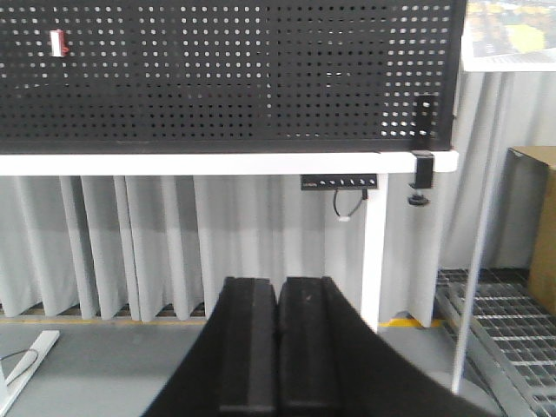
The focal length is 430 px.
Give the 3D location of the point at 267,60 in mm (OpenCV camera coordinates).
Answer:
(-15, -211, 678)

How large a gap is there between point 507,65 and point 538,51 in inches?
3.06

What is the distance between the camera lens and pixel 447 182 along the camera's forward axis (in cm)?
147.7

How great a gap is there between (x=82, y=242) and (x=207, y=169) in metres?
1.035

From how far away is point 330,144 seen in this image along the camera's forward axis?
0.729 meters

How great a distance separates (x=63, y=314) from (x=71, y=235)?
37.4 cm

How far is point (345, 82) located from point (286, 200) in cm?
81.6

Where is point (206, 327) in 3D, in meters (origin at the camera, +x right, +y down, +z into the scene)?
(-0.015, 0.029, 0.093)

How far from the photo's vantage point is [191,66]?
2.227ft

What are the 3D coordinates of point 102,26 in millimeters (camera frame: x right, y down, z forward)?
(-264, -255, 658)

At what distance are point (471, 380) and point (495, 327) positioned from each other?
181mm

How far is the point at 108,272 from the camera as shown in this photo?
1574 millimetres

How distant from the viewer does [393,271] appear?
1.578 metres

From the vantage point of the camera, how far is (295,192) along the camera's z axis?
4.786 ft

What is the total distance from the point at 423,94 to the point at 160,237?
1.121 metres

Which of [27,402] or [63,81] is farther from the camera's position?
[27,402]

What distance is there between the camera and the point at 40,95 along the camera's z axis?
2.277 ft

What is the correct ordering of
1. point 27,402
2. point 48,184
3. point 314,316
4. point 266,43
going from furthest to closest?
point 48,184 > point 27,402 > point 266,43 > point 314,316

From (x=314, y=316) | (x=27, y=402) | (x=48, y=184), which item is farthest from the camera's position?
(x=48, y=184)

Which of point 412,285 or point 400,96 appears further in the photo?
point 412,285

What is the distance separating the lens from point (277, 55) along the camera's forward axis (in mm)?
675

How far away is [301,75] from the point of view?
2.256 feet

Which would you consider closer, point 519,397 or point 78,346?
point 519,397
